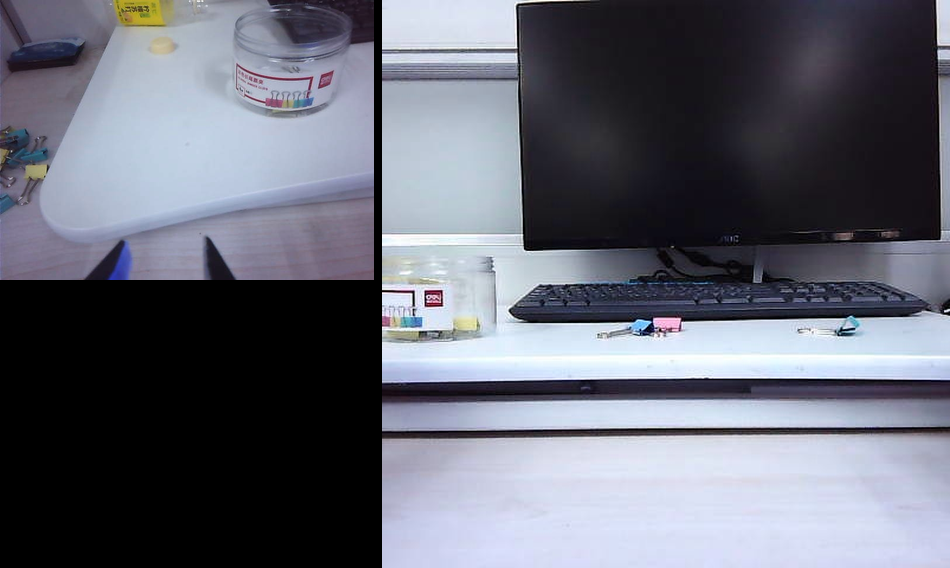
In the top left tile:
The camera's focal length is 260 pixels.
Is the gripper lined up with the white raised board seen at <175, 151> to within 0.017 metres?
Nope
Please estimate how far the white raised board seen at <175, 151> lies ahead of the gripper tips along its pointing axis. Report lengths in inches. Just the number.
5.1
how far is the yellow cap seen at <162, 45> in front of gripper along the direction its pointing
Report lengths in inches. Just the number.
12.8
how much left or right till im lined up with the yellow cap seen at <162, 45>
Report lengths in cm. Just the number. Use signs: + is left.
3.5
